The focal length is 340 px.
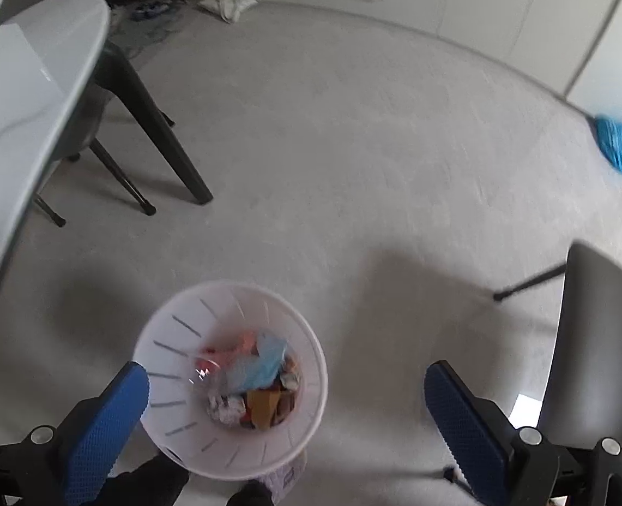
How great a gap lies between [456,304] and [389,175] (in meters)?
0.485

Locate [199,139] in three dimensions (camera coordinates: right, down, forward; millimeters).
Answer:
(-421, -441, 1195)

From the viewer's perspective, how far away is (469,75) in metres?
1.366

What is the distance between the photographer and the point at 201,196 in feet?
3.366

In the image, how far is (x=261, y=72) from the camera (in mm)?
1346

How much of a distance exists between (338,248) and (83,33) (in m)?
0.860

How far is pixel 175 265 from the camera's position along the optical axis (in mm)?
995

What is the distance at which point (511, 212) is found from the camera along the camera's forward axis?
1.079 m

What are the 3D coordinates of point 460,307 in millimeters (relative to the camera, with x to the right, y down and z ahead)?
(457, 158, 947)

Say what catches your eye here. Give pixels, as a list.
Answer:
- table (14, 91)

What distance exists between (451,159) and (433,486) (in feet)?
3.612

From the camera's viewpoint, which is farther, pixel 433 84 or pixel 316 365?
pixel 433 84

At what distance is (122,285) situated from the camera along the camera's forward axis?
3.170 feet

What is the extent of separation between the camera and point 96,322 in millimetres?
915

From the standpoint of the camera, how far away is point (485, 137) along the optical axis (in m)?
1.213

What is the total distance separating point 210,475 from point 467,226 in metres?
1.037

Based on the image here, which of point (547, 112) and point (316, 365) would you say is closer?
point (316, 365)

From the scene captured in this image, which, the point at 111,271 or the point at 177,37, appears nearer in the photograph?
the point at 111,271
